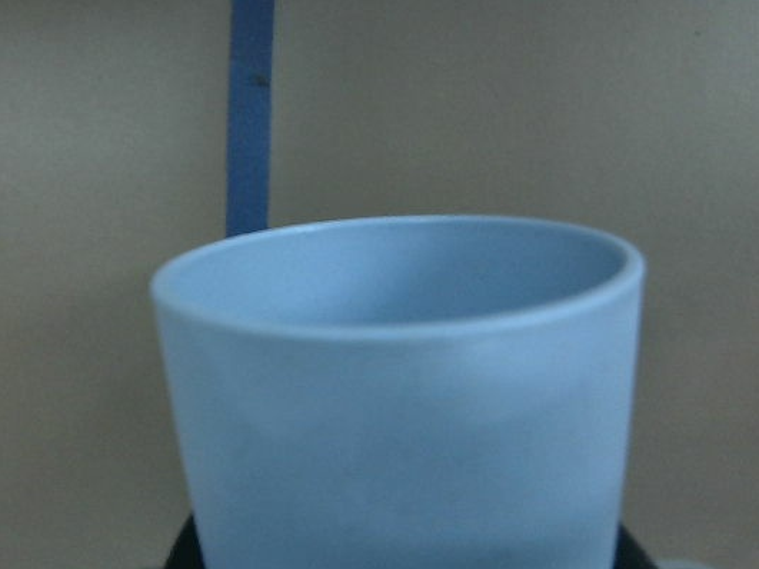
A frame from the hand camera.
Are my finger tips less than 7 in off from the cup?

yes

